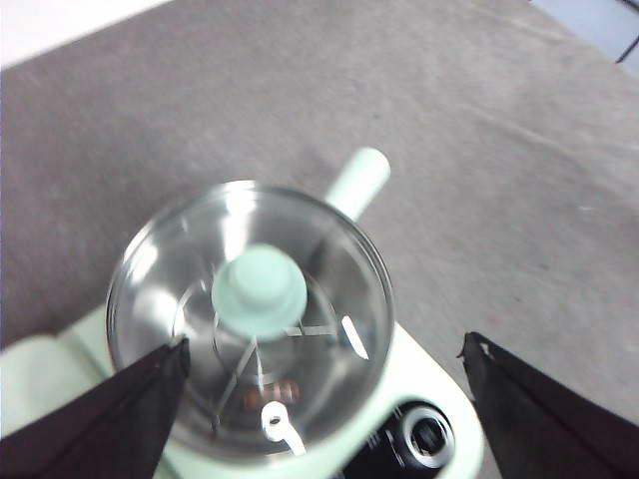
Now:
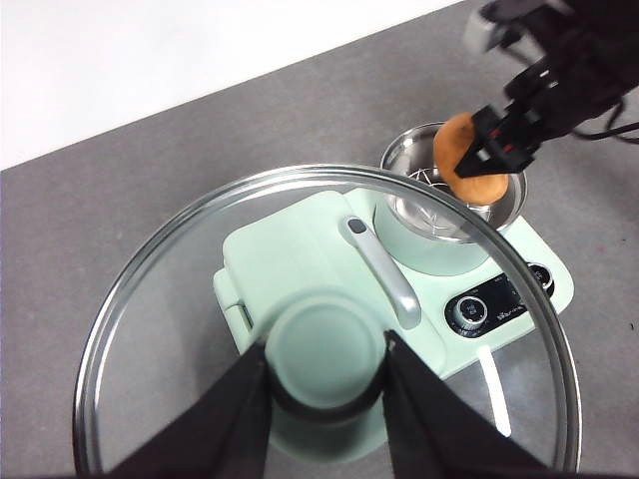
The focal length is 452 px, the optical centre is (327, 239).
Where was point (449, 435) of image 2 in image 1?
on the gripper
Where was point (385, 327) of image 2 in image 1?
moved
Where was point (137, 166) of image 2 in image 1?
out of view
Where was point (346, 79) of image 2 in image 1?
[96, 94]
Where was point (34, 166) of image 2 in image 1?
out of view
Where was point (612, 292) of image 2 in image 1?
hidden
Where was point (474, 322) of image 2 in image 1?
out of view
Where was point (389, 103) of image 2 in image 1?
[170, 129]
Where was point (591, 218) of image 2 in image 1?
[473, 274]
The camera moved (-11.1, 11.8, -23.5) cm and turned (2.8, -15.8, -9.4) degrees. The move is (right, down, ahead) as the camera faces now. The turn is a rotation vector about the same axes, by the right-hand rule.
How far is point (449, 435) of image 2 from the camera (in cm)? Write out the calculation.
Same point in image 1: it moves with the camera, so can't triangulate
Estimated depth ≈ 7.5 cm
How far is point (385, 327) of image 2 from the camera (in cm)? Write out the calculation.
Same point in image 1: it moved, so can't triangulate
Estimated depth ≈ 11.9 cm
